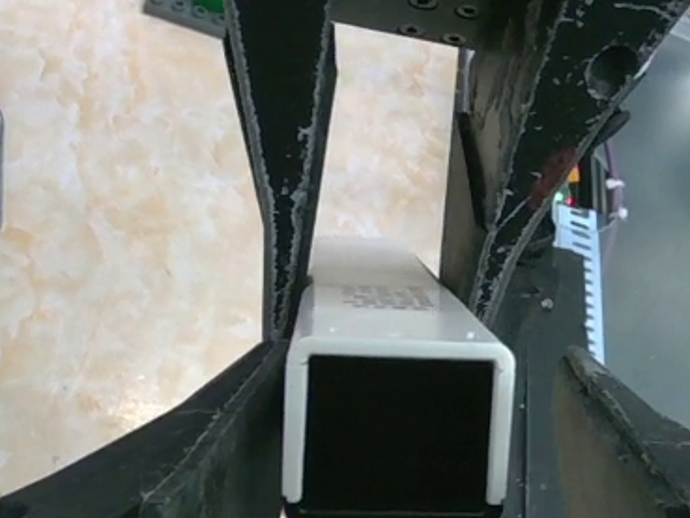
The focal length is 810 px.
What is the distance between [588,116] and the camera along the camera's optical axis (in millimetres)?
128

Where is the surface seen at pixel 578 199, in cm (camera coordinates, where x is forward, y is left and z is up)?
(68.3, -20.2, 5.2)

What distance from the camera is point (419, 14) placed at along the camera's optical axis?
160 mm

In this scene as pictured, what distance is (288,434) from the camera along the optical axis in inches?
4.07

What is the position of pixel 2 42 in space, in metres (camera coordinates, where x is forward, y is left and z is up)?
(0.576, 0.233, 0.149)

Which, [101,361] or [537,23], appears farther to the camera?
[101,361]

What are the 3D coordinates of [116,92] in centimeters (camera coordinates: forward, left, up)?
(58.5, 15.9, 11.7)

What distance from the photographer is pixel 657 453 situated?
3.59 inches

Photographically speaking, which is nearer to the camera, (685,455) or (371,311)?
(685,455)

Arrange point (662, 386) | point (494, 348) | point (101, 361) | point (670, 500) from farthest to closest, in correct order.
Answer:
point (662, 386) → point (101, 361) → point (494, 348) → point (670, 500)

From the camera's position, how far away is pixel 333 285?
0.479 ft

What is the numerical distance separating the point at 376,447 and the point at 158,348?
0.42m

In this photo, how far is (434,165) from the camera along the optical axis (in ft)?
2.13

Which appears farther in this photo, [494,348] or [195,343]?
[195,343]

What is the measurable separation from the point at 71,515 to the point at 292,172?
7.3cm

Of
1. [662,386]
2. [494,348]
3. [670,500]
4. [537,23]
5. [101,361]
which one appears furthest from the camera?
[662,386]

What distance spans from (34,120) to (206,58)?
0.14 meters

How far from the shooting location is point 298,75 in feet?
0.41

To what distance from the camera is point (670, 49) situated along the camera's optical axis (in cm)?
83.2

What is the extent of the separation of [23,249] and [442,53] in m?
0.39

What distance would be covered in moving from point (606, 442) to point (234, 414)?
4.9 cm

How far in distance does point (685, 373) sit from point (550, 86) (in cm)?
56.6

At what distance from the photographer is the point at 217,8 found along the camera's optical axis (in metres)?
0.64
